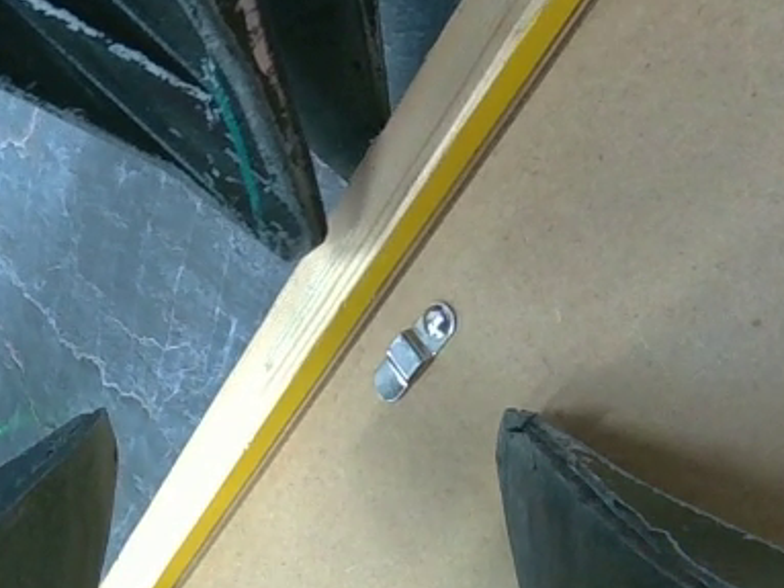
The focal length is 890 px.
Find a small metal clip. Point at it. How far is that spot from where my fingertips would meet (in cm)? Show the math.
Where the fingertips would meet: at (305, 430), depth: about 15.0 cm
Small metal clip: at (418, 343), depth: about 16.8 cm
Forward = object depth - fingertip depth = 16.8 - 15.0 = 1.8 cm
Right of the fingertips: about 2.1 cm
Down from the fingertips: about -1.4 cm
Straight-line distance = sqrt(forward^2 + right^2 + down^2) = sqrt(1.8^2 + 2.1^2 + (-1.4)^2) = 3.1 cm
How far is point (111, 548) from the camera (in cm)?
27.0
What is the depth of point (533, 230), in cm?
15.1
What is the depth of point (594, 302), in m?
0.143
